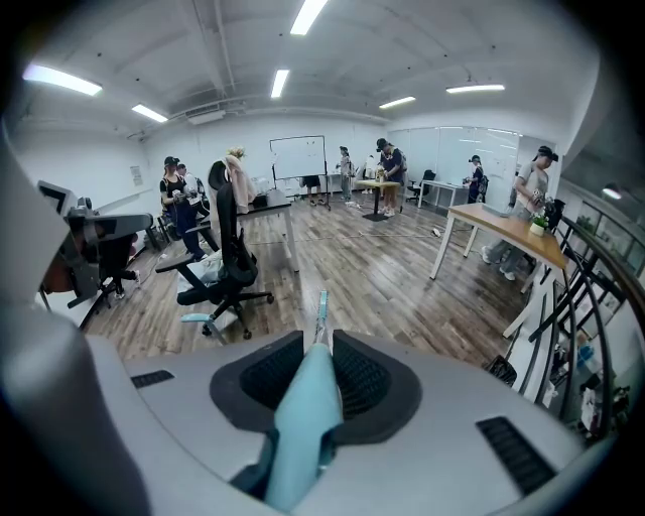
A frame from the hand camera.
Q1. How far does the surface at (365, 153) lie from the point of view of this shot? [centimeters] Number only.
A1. 486.0

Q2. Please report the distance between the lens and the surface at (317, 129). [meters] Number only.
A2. 4.100

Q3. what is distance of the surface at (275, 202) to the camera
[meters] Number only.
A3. 1.357

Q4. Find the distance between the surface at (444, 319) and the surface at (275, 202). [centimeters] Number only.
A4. 182.2

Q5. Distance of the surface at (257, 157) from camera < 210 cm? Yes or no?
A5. no

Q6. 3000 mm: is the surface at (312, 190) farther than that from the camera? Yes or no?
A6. yes

